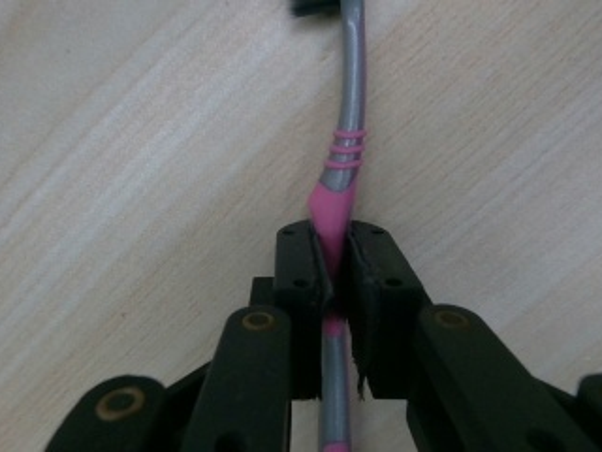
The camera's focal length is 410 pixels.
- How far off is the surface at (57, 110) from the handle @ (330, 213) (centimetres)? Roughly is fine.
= 8
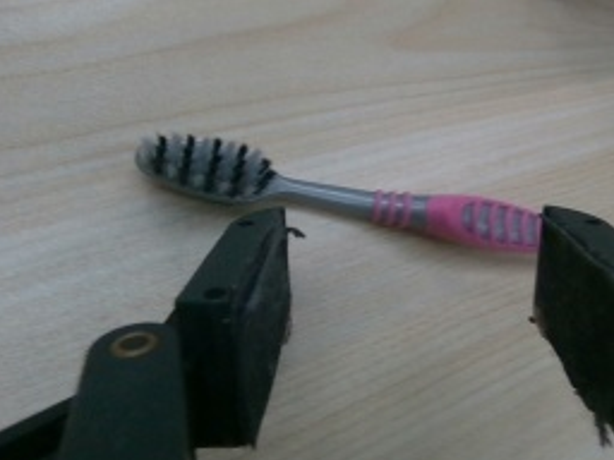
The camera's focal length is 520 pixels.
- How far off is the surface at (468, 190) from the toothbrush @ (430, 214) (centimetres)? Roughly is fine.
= 2
